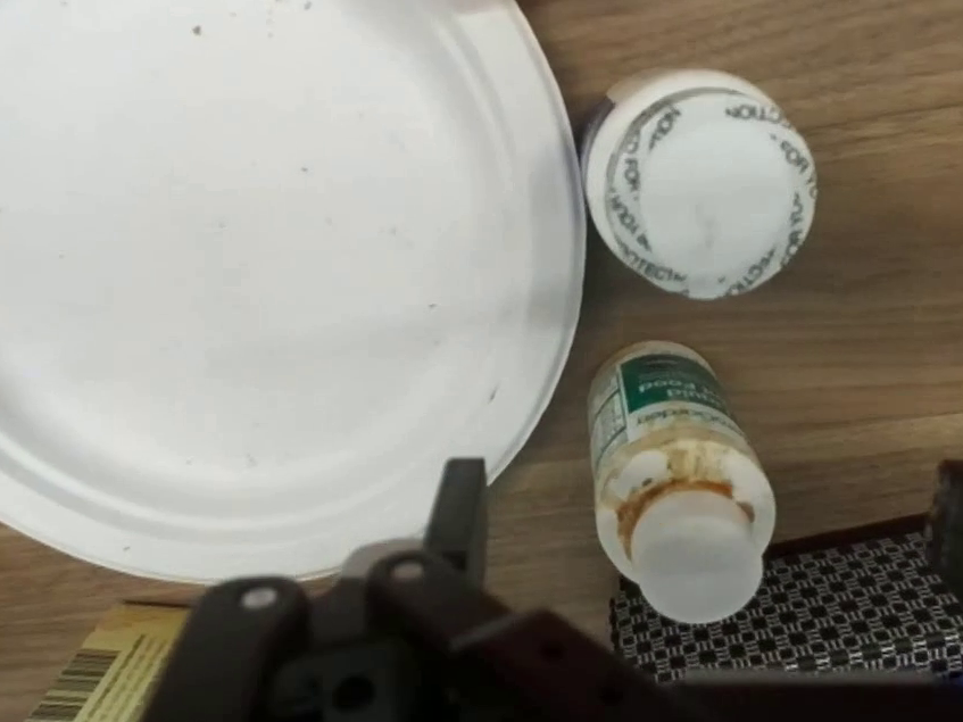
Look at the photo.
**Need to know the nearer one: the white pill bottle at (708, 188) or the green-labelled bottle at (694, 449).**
The white pill bottle, by the look of it.

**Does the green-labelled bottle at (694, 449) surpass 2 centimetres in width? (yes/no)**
yes

